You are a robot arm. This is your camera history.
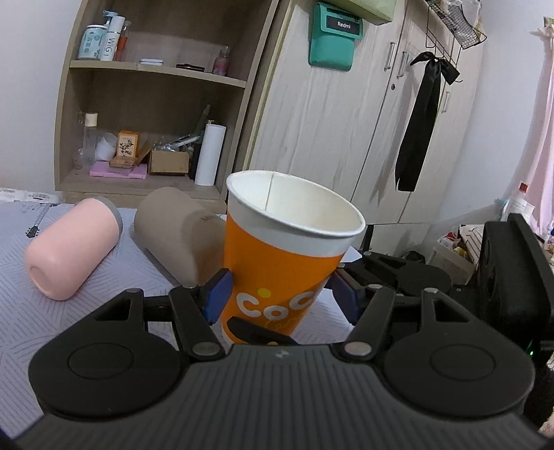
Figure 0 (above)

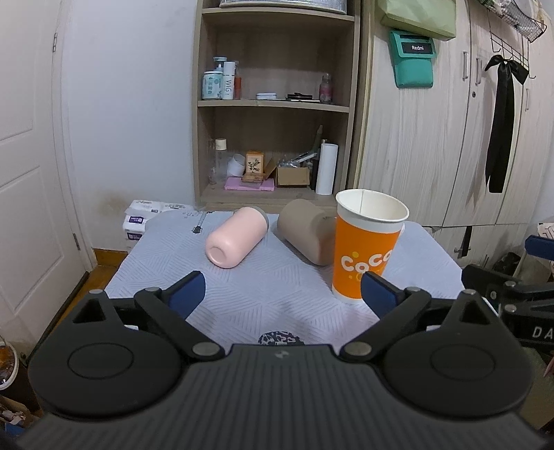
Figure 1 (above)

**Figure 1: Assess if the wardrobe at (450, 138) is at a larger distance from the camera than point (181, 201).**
no

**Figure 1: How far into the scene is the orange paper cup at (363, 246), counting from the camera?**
27.2cm

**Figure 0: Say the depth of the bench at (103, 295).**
19.0cm

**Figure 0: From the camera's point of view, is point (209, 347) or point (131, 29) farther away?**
point (131, 29)

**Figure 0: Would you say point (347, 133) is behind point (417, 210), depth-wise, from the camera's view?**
no

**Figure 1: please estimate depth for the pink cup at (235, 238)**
36.3cm

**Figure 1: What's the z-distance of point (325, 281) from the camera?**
36.1cm

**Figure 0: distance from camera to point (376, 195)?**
90.1cm

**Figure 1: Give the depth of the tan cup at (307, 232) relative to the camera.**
38.0cm

